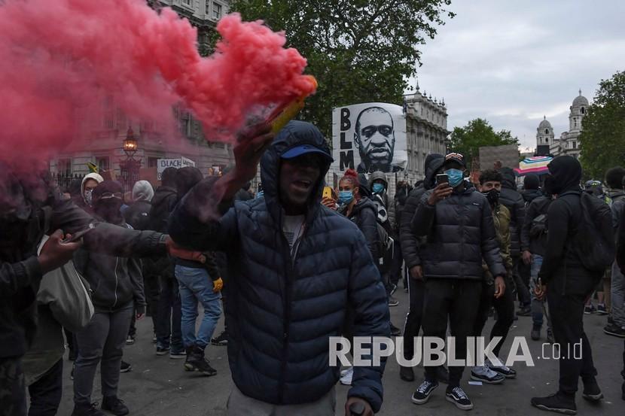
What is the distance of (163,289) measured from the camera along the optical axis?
19.6ft

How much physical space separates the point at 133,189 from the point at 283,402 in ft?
4.44

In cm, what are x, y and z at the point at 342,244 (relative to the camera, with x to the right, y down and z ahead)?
(15, 18, 235)

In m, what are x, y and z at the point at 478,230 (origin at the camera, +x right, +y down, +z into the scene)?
(1.54, 0.21, 4.48)

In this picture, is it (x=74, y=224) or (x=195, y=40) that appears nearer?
(x=195, y=40)

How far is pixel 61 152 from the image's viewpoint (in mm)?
1825

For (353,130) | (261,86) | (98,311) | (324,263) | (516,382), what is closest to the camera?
(261,86)

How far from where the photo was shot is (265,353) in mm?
2197

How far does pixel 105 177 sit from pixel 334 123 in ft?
27.1

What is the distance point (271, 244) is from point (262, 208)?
0.19 meters

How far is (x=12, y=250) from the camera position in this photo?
2.28 m

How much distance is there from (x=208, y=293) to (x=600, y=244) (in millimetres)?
3875

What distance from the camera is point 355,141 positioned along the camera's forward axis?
9883 millimetres

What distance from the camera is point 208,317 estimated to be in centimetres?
529

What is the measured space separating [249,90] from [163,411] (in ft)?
12.3

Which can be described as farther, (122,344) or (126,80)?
(122,344)

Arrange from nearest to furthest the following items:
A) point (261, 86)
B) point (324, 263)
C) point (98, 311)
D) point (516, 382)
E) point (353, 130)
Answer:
point (261, 86)
point (324, 263)
point (98, 311)
point (516, 382)
point (353, 130)

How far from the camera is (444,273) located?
4.39 m

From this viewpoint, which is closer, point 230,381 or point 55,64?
point 55,64

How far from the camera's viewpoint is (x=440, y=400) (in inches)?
182

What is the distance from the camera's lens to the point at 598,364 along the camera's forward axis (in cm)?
570

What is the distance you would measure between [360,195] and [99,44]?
14.0 feet

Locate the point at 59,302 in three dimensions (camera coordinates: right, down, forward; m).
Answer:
(-1.62, 0.60, 3.10)
